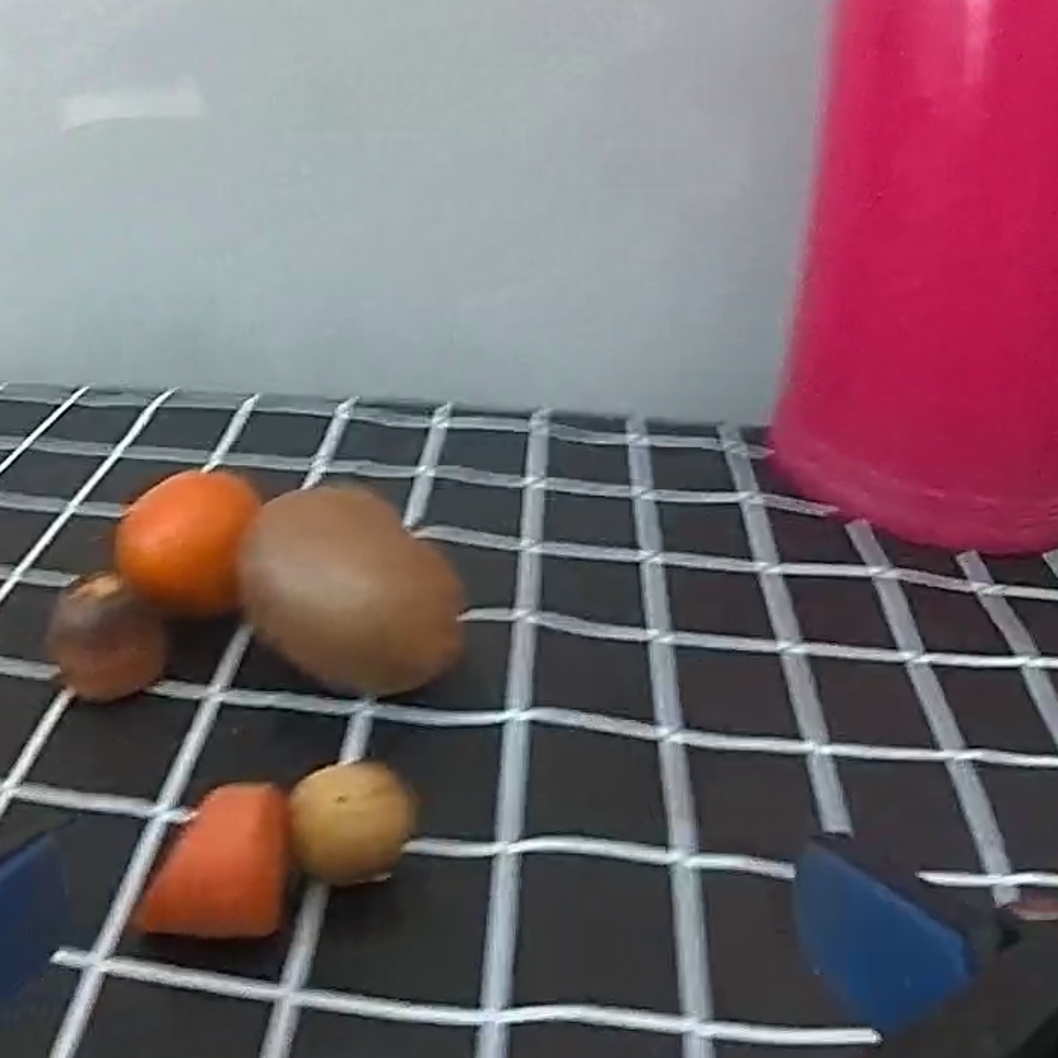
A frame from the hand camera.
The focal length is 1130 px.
[INFO] the kiwi at [355, 591] distance to camera (centimetres): 26.9
[INFO] camera depth of the small brown fruit at [108, 637] (centimetres): 27.7
[INFO] required jaw opening for the yellowish fruit at [355, 822] (centimetres): 2.6
[INFO] nearer to lens (the tall pink thermos at [1022, 91] / the yellowish fruit at [355, 822]): yellowish fruit
[INFO] the small brown fruit at [108, 637]_width (centimetres): 3.2
